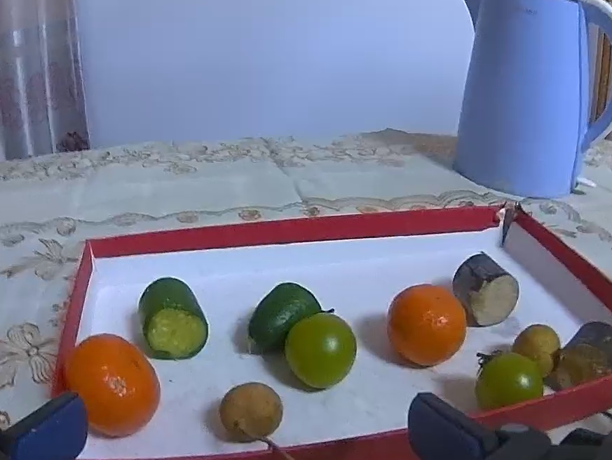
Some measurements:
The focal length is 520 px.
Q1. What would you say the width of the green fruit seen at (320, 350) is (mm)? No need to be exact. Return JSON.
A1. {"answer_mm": 35}

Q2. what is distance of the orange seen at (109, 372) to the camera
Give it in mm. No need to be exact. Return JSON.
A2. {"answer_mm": 207}

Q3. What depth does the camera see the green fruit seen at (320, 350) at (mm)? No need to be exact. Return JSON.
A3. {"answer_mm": 239}

